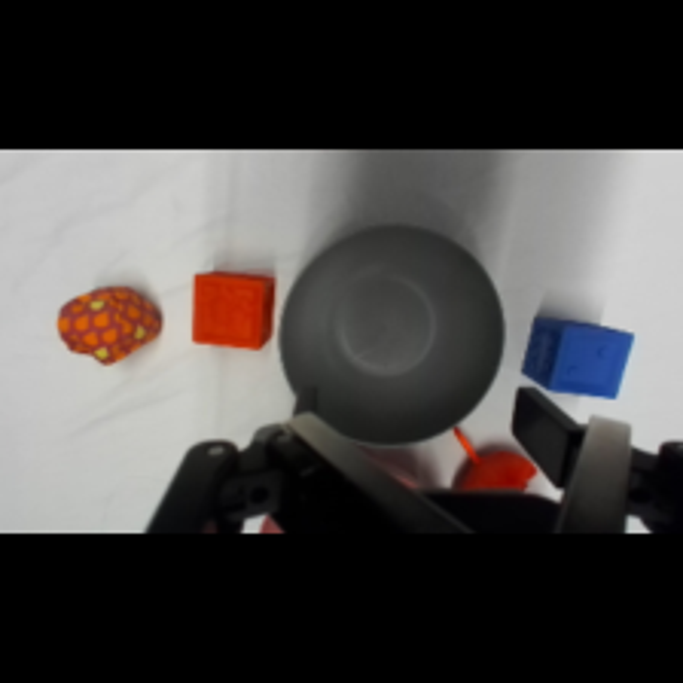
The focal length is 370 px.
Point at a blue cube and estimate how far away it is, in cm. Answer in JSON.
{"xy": [577, 358], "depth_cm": 29.2}
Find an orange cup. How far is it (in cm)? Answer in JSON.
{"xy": [495, 464], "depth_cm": 33.4}
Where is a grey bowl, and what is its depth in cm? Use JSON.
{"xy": [391, 333], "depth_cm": 33.8}
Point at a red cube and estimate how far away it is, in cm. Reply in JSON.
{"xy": [233, 309], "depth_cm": 28.9}
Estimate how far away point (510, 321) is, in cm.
33.6
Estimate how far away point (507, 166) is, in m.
0.31
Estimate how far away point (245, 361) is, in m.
0.35
